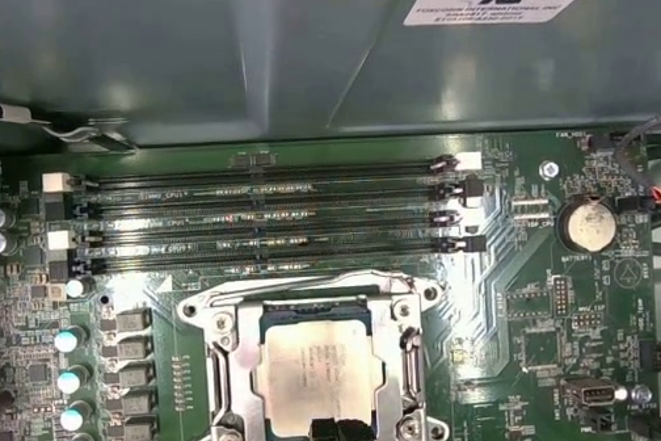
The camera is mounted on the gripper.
Pulling a string tight with the thin lever rod at (320, 281) as the anchor and the coin battery at (586, 225) as the far end, which way does it stretch in the image, left or right?
Answer:
right
The coin battery at (586, 225) gets reached by a sideways scan starting at the image centre if the scan goes which way, left or right?
Answer:
right
